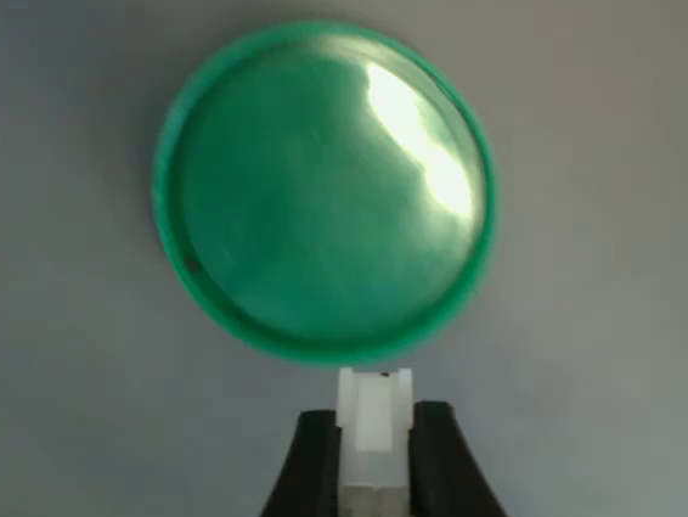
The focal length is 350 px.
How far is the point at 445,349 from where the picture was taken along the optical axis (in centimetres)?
16.9

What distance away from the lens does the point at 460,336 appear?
0.559ft

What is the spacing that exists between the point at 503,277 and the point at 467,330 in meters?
0.037

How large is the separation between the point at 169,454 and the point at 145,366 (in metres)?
0.062

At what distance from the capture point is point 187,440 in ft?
0.503

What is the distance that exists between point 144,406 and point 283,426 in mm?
95

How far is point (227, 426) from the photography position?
0.157m

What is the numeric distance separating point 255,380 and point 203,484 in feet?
0.311

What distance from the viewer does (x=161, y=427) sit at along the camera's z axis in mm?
153

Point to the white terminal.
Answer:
[374, 422]

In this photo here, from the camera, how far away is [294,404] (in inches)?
6.35

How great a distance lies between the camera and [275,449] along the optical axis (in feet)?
0.510

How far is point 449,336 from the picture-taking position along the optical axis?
17.0 cm

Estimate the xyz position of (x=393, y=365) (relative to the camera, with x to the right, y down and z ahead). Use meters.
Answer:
(0.025, 0.054, 0.166)

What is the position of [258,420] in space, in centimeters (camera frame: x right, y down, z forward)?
(-4.5, 8.5, 15.9)
